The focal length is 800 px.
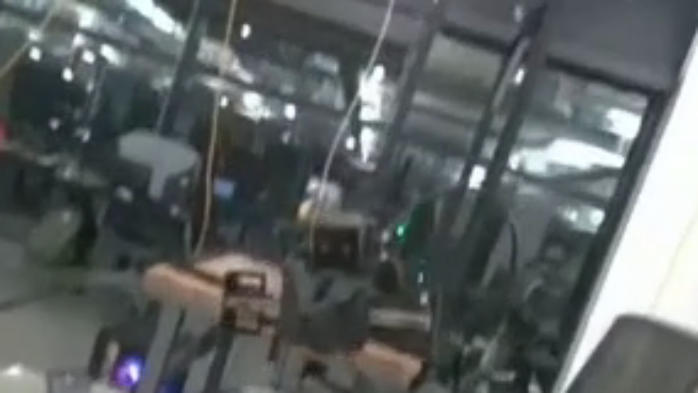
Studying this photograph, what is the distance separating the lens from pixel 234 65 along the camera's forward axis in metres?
4.960

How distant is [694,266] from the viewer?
448.1 centimetres

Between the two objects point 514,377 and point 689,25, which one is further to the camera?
point 689,25

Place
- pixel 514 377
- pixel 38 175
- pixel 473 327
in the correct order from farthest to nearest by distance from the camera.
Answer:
pixel 38 175, pixel 473 327, pixel 514 377

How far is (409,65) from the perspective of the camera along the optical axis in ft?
16.545

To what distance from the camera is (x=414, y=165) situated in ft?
16.463

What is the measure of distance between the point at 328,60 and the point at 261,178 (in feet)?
2.711

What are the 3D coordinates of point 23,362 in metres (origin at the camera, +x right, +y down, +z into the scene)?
(-1.496, 0.756, 3.445)

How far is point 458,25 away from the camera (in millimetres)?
5068

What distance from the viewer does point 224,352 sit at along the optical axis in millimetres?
3133

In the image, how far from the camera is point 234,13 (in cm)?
497.9

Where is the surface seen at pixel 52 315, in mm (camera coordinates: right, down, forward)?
(-1688, 672, 4323)

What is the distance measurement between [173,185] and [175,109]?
0.475 m

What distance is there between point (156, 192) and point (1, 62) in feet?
4.258

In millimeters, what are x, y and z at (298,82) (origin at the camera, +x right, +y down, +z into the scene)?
(-327, -692, 4989)

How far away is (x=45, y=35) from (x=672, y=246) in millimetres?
3848

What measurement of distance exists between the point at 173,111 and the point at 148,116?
0.155 m

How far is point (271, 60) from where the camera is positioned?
4.985 meters

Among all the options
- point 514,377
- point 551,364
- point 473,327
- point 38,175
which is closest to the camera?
point 551,364

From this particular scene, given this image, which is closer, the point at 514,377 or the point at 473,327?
the point at 514,377

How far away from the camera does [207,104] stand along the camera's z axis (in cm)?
491.9

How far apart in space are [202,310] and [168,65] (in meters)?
3.153

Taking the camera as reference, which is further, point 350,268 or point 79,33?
point 79,33
